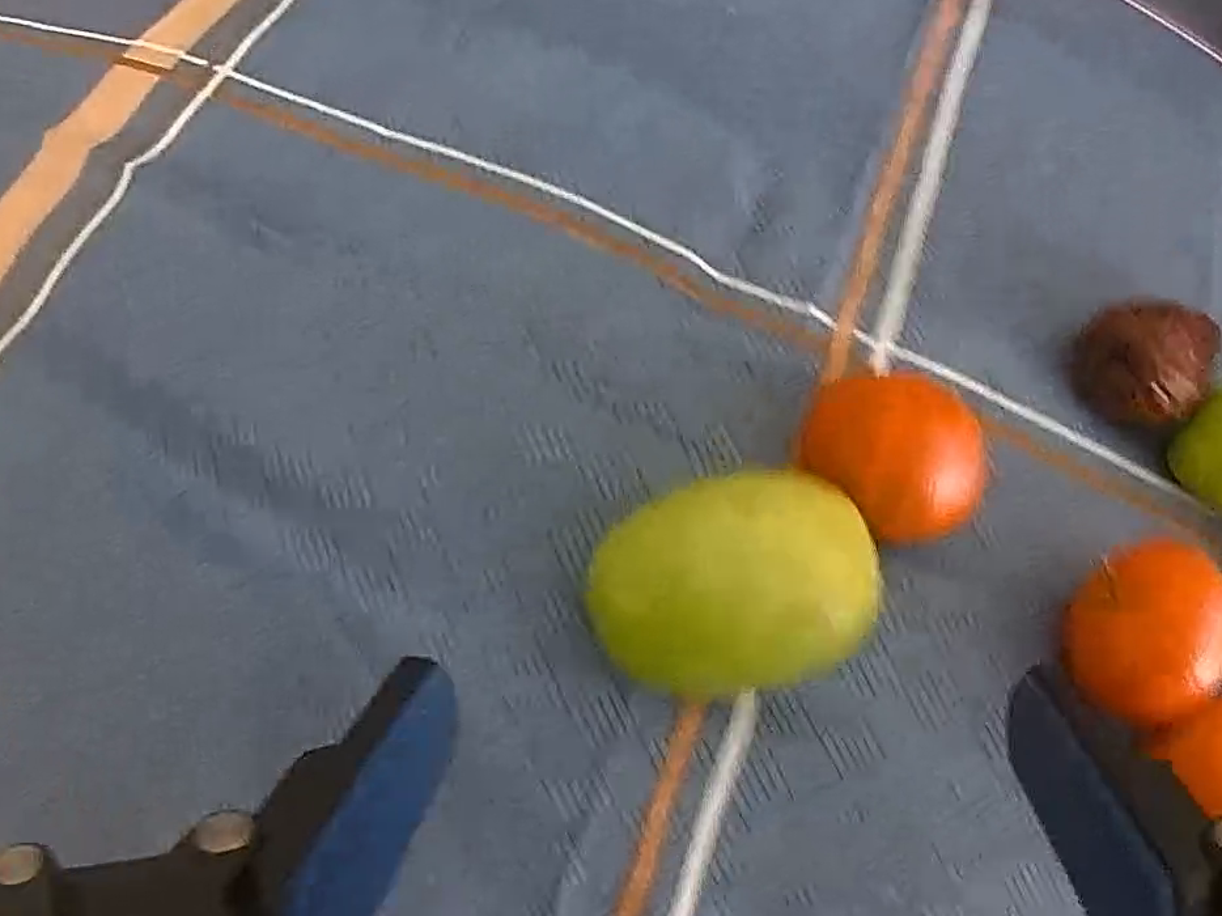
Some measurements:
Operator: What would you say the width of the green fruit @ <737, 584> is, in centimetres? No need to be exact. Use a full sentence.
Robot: The physical width of the green fruit @ <737, 584> comes out to 5cm.
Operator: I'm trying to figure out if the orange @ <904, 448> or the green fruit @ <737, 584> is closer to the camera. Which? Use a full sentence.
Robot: Of the orange @ <904, 448> and the green fruit @ <737, 584>, the lower depth value goes to the green fruit.
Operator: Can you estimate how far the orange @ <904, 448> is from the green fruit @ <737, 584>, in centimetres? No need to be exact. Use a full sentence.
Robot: In the real scene, the green fruit @ <737, 584> and the orange @ <904, 448> are separated by 4cm, point to point.
